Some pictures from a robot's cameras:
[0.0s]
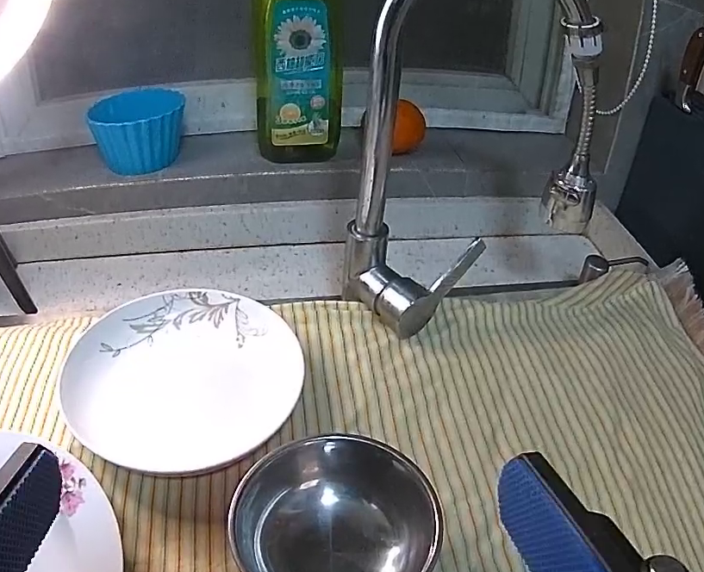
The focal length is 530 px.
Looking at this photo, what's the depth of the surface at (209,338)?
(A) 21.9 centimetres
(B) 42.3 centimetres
B
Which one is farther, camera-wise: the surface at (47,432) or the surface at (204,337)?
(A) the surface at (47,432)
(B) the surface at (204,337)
B
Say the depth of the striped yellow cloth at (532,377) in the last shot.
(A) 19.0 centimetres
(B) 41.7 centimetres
B
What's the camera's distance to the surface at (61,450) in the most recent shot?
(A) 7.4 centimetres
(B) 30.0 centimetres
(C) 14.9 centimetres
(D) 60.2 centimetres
B
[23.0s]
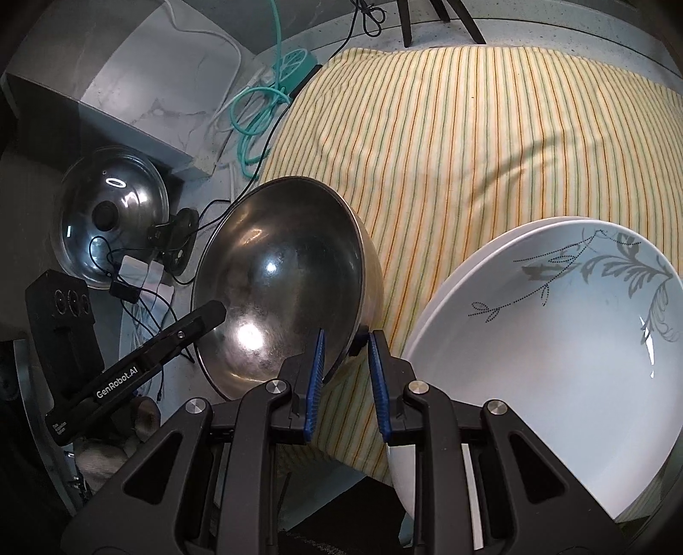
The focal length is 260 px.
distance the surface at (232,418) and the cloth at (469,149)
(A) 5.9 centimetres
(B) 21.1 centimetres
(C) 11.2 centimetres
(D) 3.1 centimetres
B
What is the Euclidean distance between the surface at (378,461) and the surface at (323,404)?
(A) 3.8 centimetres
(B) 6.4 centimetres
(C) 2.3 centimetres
B
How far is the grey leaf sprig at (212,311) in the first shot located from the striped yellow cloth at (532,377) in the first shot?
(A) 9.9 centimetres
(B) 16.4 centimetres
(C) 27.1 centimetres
C
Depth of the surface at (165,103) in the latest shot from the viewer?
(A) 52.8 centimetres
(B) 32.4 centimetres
B
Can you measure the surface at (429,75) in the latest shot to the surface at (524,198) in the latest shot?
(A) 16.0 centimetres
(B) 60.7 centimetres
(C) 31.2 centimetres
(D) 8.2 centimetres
A
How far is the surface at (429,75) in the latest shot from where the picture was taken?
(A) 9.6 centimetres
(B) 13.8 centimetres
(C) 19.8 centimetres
C
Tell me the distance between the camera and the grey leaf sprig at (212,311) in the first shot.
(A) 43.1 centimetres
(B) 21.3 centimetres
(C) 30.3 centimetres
A
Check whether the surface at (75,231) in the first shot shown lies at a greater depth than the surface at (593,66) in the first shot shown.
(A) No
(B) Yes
B
